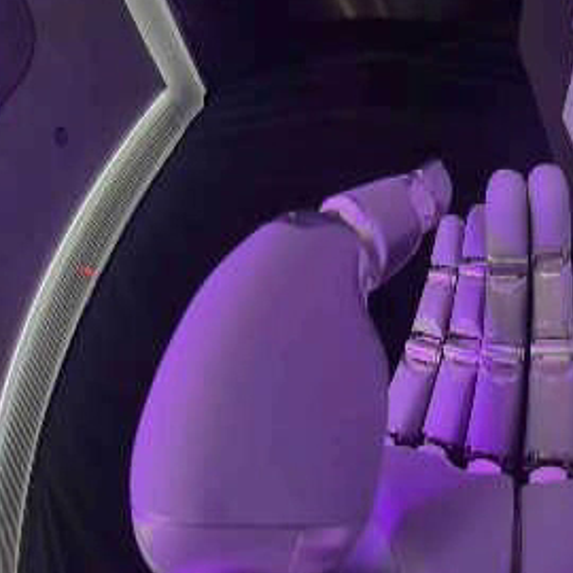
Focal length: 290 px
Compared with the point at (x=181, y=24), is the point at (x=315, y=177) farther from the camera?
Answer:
Nope
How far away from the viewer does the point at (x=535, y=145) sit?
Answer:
38.5 cm
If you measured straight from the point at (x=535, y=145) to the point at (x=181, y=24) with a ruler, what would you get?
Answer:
194.4 cm
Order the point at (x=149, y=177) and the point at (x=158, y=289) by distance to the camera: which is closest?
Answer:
The point at (x=158, y=289)
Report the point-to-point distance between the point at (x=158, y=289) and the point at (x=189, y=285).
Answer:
14.0 cm
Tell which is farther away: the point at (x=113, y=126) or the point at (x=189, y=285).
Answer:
The point at (x=113, y=126)
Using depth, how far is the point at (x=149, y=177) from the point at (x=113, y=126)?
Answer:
31.4 cm
